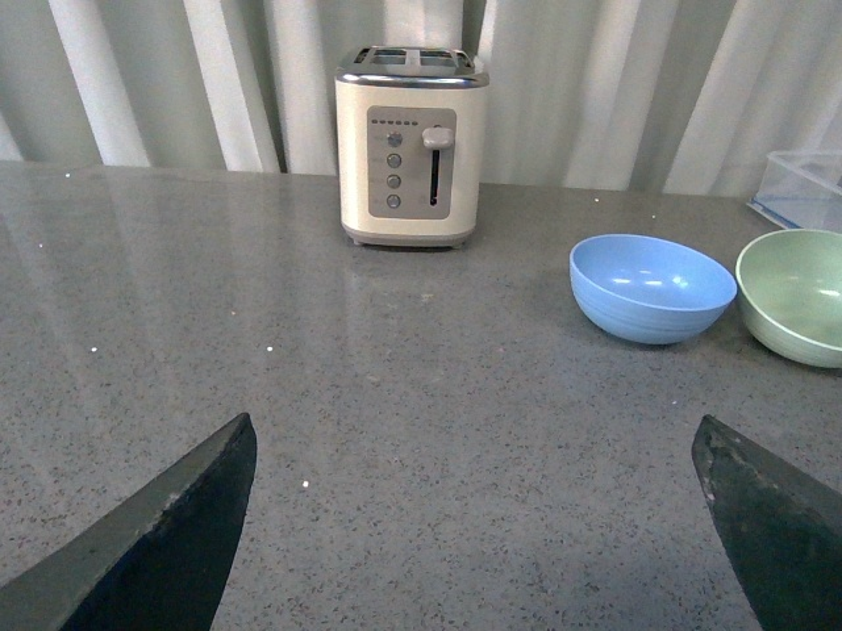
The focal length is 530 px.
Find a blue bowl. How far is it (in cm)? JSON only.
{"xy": [650, 289], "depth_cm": 50.2}
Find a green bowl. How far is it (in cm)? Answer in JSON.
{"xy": [787, 268], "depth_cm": 50.5}
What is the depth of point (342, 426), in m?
0.356
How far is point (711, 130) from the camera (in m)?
0.735
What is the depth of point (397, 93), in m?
0.488
